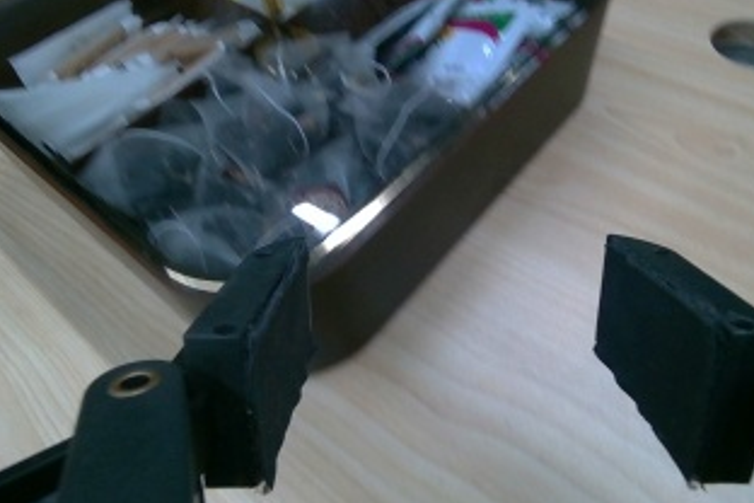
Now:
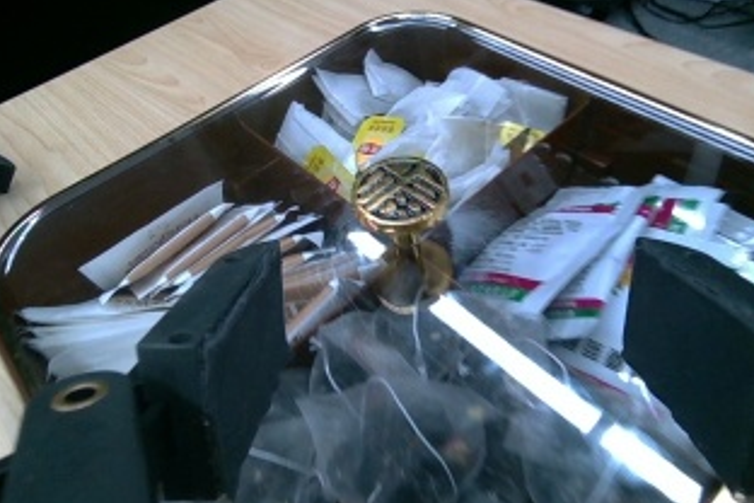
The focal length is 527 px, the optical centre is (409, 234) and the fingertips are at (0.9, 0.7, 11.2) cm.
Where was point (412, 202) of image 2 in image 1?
out of view
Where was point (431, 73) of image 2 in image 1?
out of view
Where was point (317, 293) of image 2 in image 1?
[208, 51]
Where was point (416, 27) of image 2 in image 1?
out of view
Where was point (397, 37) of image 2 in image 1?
out of view
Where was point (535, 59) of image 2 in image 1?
out of view
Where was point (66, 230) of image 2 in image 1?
out of view
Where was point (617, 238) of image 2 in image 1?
[437, 3]
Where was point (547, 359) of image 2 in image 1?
[373, 64]
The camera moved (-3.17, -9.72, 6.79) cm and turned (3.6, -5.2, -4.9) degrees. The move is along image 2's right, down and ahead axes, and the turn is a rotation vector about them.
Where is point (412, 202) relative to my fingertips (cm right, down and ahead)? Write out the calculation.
Same point in image 1: out of view, so can't triangulate
Depth by eye ≈ 17.3 cm
Right of the camera = (x − centre x) × depth / focal length = (412 − 409) × 17.3 / 527 = 0.1 cm
Down from the camera = (y − centre y) × depth / focal length = (202 − 234) × 17.3 / 527 = -1.1 cm
From the fingertips = (right, down, depth) − fingertips = (0.1, -1.1, 17.3) − (0.9, 0.7, 11.2) = (-0.8, -1.8, 6.1) cm
Between the fingers? no
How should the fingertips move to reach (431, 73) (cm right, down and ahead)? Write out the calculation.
Same point in image 1: out of view, so can't triangulate
Depth by eye ≈ 30.6 cm
Right of the camera = (x − centre x) × depth / focal length = (431 − 409) × 30.6 / 527 = 1.3 cm
Down from the camera = (y − centre y) × depth / focal length = (73 − 234) × 30.6 / 527 = -9.3 cm
From the fingertips = (right, down, depth) − fingertips = (1.3, -9.3, 30.6) − (0.9, 0.7, 11.2) = (0.4, -10.0, 19.4) cm
Between the fingers? no
